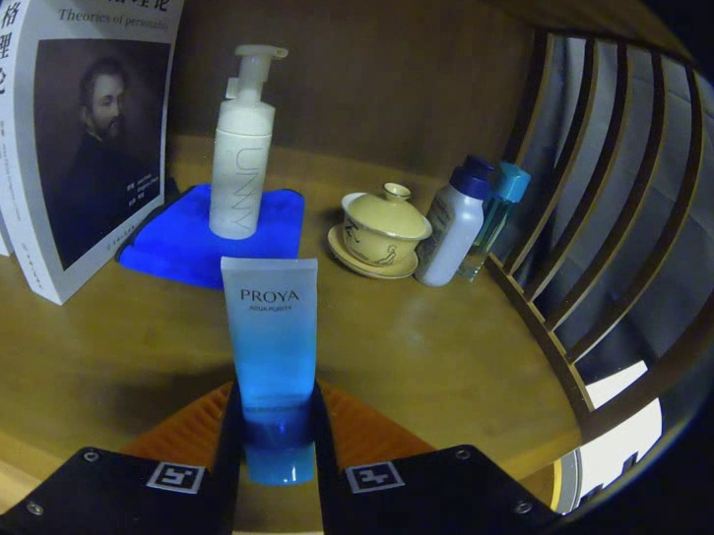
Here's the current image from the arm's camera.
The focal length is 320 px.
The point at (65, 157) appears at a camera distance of 11.7 cm.
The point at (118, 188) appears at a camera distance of 18.5 cm.
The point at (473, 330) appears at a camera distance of 26.8 cm.
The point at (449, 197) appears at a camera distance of 26.7 cm.
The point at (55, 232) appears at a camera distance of 12.9 cm.
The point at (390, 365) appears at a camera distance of 21.2 cm.
